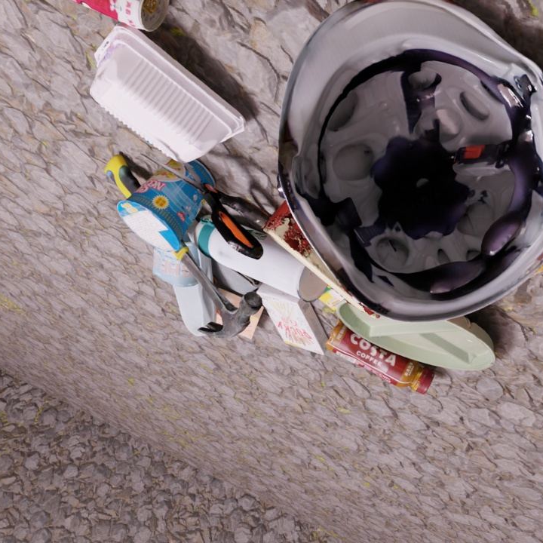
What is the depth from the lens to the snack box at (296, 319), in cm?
117.4
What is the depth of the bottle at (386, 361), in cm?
109.6
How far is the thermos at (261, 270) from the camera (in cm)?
97.8
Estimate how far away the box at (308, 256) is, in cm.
81.8
